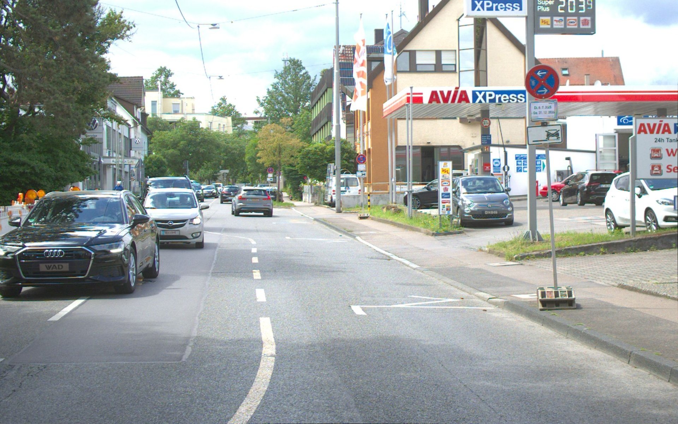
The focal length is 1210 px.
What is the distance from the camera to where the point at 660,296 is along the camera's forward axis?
51.9 feet

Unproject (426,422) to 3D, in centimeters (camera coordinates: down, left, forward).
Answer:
(137, -57, 778)

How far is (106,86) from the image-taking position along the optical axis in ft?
178

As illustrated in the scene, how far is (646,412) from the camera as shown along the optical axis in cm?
843

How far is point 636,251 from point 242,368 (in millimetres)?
15615

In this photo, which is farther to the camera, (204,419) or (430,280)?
(430,280)

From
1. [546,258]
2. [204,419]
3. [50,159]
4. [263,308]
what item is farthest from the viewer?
[50,159]

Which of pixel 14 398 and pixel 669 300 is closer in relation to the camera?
pixel 14 398

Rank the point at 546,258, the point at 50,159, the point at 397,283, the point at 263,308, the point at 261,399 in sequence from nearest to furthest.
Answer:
the point at 261,399 < the point at 263,308 < the point at 397,283 < the point at 546,258 < the point at 50,159

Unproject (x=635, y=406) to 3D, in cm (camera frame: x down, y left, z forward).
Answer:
(141, -213, 862)

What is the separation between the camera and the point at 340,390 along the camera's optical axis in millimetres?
9003

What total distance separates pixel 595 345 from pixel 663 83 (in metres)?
35.2

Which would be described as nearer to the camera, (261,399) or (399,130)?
(261,399)

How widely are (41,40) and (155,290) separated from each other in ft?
101

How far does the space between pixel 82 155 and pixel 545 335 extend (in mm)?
43791

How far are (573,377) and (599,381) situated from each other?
22cm

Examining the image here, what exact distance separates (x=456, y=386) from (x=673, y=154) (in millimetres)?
16582

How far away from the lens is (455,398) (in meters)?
8.79

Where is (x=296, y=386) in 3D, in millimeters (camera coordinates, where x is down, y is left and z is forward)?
(1344, 308, 9196)

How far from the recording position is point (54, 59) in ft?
143

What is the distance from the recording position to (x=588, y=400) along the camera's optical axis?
8.75m

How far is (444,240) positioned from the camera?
32962 mm

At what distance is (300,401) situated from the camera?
852 centimetres
